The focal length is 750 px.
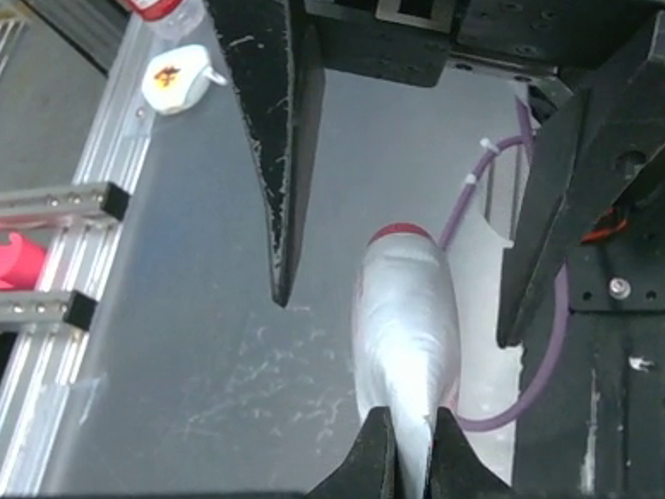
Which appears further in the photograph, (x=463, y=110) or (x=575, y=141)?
(x=463, y=110)

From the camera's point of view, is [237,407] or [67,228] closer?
[237,407]

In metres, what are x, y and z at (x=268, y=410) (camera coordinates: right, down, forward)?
(-0.045, 0.118, 0.560)

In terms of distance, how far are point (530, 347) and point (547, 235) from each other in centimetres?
29.0

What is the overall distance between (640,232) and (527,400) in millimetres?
133

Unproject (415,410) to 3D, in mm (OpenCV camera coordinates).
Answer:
(15, 28, 132)

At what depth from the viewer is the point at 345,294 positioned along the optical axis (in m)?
0.568

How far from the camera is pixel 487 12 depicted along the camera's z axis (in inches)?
6.86

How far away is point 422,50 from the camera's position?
0.214 metres

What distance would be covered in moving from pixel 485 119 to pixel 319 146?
0.150m

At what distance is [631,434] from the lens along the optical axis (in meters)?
0.428

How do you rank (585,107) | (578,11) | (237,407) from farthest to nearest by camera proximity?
1. (237,407)
2. (585,107)
3. (578,11)

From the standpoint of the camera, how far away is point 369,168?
605mm

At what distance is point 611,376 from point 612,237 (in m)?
0.093

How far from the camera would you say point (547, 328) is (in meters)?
0.478

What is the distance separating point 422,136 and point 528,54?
0.400 metres

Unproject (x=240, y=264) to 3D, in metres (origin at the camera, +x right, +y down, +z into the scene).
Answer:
(-0.073, 0.012, 0.631)

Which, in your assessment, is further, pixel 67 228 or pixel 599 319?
pixel 67 228

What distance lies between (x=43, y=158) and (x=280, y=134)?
2194mm

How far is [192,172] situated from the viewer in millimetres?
707

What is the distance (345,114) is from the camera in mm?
643

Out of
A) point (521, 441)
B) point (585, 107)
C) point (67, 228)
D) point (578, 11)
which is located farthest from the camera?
point (67, 228)

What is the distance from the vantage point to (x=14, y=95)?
8.101 feet
